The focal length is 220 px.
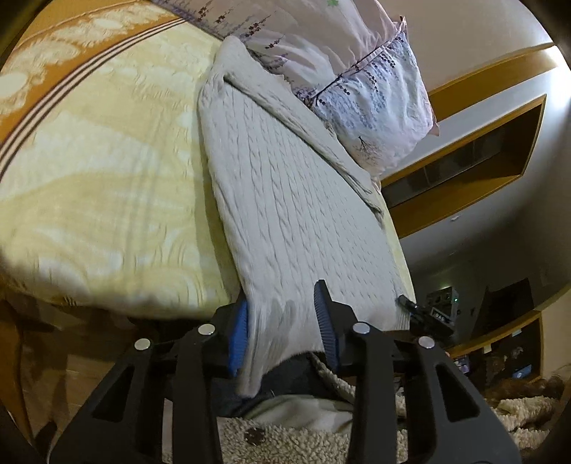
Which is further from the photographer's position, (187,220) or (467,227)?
(467,227)

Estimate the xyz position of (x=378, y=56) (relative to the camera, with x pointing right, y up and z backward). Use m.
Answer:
(0.242, 0.448, -0.390)

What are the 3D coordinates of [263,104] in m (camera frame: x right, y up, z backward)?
(-0.027, 0.161, -0.246)

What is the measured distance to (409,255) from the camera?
2228 mm

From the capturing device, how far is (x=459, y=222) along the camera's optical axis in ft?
5.280

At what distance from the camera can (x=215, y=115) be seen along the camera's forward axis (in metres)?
0.163

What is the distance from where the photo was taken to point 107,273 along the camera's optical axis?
0.069m

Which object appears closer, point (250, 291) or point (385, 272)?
point (250, 291)

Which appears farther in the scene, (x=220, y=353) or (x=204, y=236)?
(x=204, y=236)

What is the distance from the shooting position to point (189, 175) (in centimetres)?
12.6

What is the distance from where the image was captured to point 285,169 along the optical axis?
226 millimetres

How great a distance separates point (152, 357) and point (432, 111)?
92.7 centimetres

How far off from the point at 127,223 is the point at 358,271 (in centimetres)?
25.7

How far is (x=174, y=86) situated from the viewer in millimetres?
143

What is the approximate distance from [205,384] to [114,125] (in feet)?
0.458

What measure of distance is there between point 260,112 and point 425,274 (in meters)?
3.522

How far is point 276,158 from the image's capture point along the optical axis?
21.7 cm
